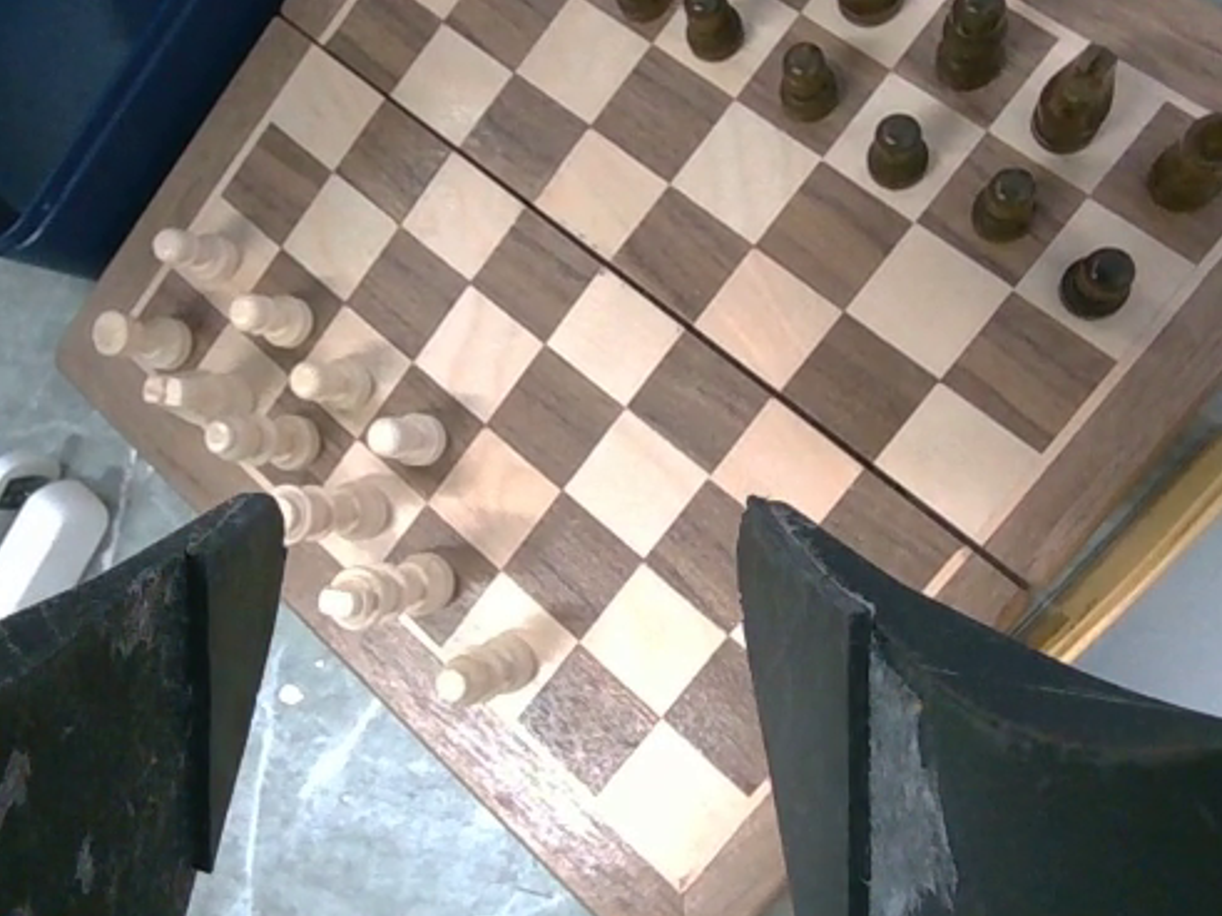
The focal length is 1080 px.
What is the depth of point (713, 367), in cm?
30.0
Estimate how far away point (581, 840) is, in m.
0.30
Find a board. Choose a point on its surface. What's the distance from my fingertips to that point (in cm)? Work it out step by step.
Where the fingertips would meet: pixel (507, 522), depth ≈ 14.9 cm
Board: pixel (620, 434), depth ≈ 30.7 cm
Ahead = object depth − fingertip depth = 30.7 − 14.9 = 15.8 cm
Right of the fingertips ≈ 2.6 cm
Down from the fingertips ≈ -0.5 cm
Total distance = √(ahead² + right² + down²) = √(15.8² + 2.6² + (-0.5)²) = 16.0 cm
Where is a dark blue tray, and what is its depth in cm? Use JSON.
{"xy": [13, 11], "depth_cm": 42.4}
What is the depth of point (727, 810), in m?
0.29
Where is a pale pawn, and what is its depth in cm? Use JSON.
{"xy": [379, 591], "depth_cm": 27.9}
